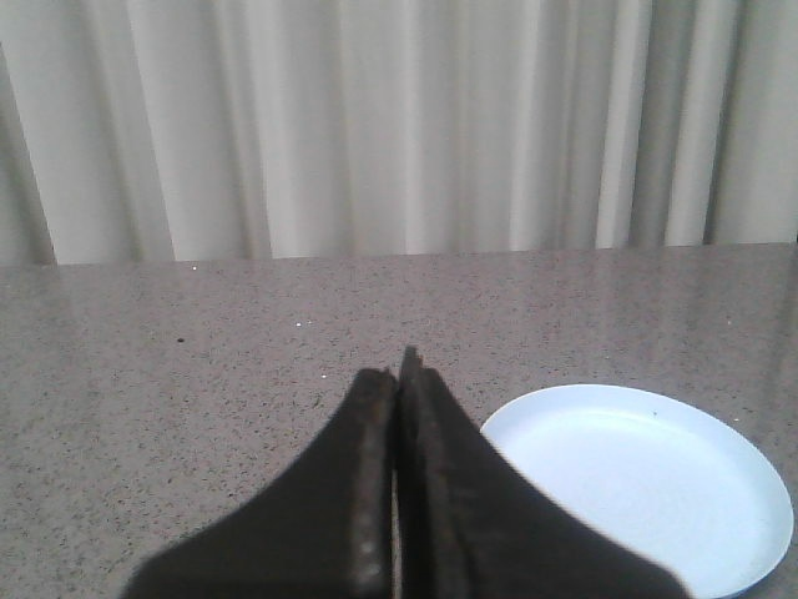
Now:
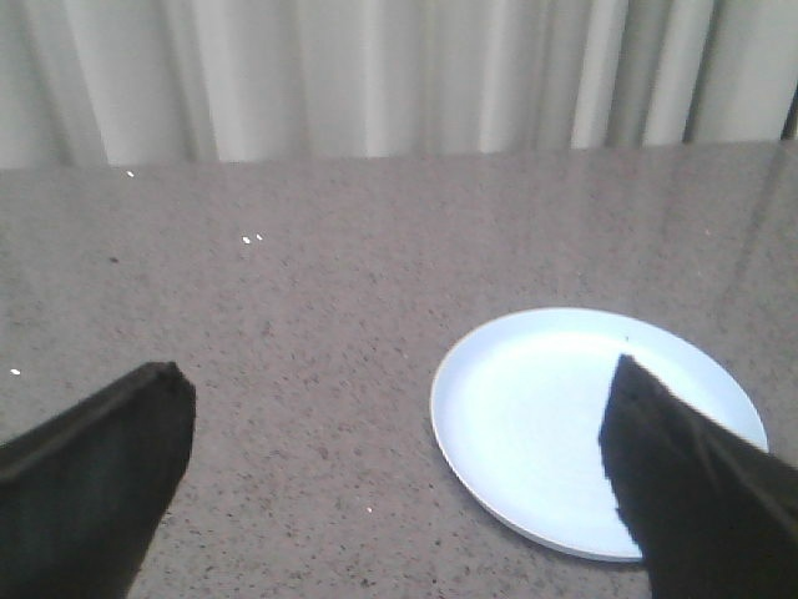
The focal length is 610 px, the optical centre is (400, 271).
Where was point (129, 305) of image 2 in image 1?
[194, 378]
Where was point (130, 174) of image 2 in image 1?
[194, 268]
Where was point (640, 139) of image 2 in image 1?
[662, 237]
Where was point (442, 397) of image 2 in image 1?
hidden
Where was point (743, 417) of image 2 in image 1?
[769, 487]
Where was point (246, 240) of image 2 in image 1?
[298, 324]
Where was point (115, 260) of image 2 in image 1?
[181, 340]
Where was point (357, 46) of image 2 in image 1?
[401, 158]
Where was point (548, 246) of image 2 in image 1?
[577, 332]
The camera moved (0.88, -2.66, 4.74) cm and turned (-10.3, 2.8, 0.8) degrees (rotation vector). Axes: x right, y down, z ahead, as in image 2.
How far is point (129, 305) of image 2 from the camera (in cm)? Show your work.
Match in image 1: (194, 378)
Lens distortion: small
Without the rotation = (194, 378) rotated by (10.3, -2.8, -0.8) degrees = (164, 271)
Disparity in x = 164 − 129 = 35 px
Pixels from centre = 164 − 400 = -236 px
Depth = (focal length × move right − pixels from centre × move ahead) ÷ disparity = (610 × 0.88 − (-236) × 4.74) ÷ 35 = (536.8 − (-1118.64)) ÷ 35 = 1655.44 ÷ 35 = 47.3 cm
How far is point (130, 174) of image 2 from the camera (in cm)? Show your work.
Match in image 1: (194, 268)
Lens distortion: small
Without the rotation = (194, 268) rotated by (10.3, -2.8, -0.8) degrees = (155, 159)
Disparity in x = 155 − 130 = 25 px
Pixels from centre = 155 − 400 = -245 px
Depth = (focal length × move right − pixels from centre × move ahead) ÷ disparity = (610 × 0.88 − (-245) × 4.74) ÷ 25 = (536.8 − (-1161.3)) ÷ 25 = 1698.1 ÷ 25 = 67.9 cm
